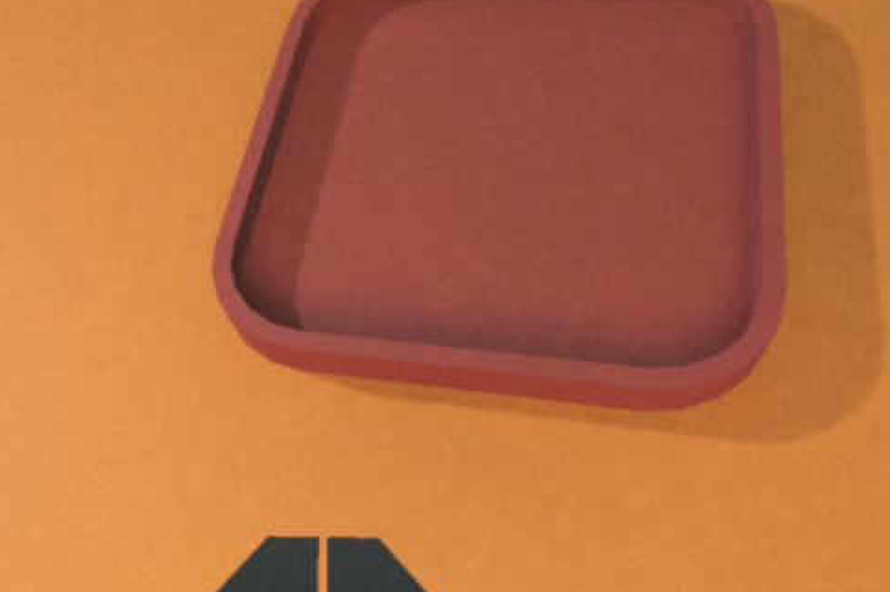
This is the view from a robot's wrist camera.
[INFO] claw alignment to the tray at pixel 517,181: right by 2 in and up by 1 in
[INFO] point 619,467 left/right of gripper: right
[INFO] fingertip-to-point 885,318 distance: 8 in
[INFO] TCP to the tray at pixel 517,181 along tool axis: 7 in
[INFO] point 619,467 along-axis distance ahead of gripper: 4 in
